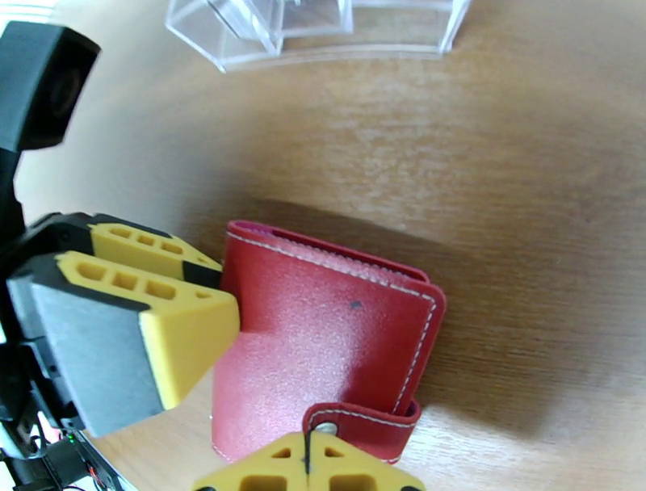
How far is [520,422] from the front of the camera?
91mm

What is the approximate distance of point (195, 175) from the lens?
0.462 feet

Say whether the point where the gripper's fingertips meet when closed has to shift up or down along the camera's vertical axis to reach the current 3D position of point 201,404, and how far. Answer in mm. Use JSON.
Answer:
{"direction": "down", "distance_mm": 25}

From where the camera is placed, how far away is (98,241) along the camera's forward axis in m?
0.10

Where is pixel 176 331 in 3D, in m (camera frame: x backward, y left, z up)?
(-0.084, 0.038, -0.017)

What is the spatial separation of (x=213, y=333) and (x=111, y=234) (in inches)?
2.03

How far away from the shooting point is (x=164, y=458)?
0.668ft

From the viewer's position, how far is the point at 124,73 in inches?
6.42

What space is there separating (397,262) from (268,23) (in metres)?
0.10

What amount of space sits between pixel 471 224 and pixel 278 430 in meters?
0.10

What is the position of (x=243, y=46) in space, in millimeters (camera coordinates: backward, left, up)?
(-116, 31, 91)

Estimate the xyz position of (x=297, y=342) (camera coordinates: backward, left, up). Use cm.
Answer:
(-10.4, 0.6, -2.4)

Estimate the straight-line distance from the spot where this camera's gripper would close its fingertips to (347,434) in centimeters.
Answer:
0.9

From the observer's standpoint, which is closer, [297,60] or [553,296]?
[553,296]

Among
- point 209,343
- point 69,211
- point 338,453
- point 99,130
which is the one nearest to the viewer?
point 338,453

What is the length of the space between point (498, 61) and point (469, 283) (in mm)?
71

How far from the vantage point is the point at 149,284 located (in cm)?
8.8

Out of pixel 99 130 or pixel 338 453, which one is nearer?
pixel 338 453

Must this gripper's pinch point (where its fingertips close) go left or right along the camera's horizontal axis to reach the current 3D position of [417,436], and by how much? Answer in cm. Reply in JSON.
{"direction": "right", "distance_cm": 3.4}

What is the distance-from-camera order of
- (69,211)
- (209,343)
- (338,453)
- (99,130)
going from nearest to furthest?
(338,453) → (209,343) → (99,130) → (69,211)

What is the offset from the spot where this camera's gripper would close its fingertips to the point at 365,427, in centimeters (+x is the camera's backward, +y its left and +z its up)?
(-0.4, -1.2, 0.0)

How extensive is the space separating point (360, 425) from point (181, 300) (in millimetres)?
64

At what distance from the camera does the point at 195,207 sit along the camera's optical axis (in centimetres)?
14.3

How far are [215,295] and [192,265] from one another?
1.7cm

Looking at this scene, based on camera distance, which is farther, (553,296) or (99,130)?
(99,130)

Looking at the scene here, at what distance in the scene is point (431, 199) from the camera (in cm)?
9.7

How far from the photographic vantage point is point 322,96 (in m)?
0.11
